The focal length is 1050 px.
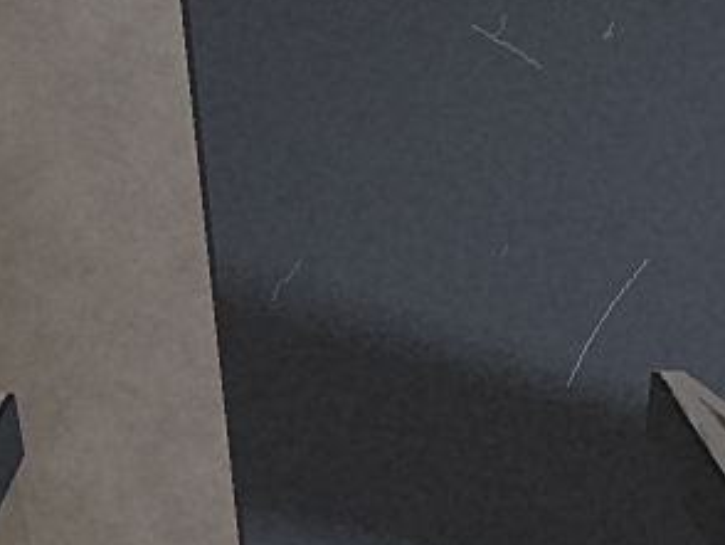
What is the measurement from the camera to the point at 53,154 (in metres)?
1.00

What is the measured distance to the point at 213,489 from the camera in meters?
1.15

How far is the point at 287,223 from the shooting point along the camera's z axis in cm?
24.1

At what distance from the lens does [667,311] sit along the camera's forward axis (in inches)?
9.91

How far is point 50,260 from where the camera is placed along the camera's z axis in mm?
1041

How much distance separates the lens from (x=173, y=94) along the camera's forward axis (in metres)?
0.98

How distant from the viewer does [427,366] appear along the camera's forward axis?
25.6 centimetres

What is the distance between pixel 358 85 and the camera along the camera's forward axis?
0.23 m
